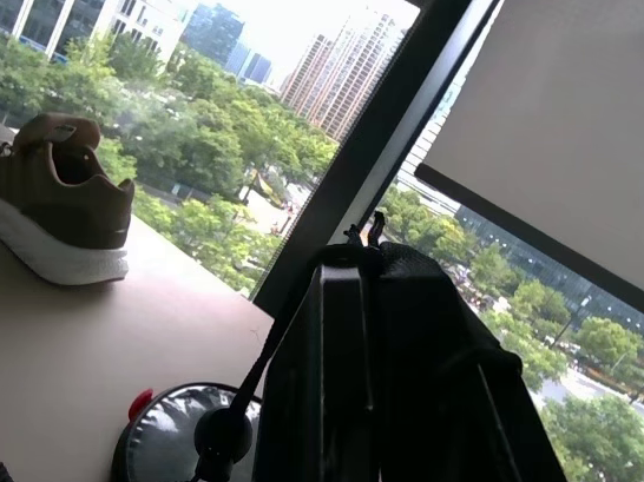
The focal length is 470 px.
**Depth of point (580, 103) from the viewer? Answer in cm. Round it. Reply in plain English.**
The distance between the lens and point (580, 103) is 62 cm.

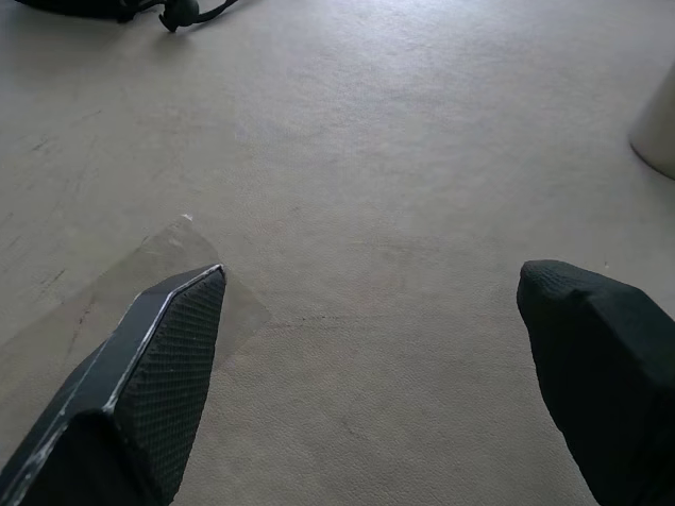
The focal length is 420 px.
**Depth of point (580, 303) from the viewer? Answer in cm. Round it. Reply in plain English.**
The distance between the lens and point (580, 303) is 7 cm.

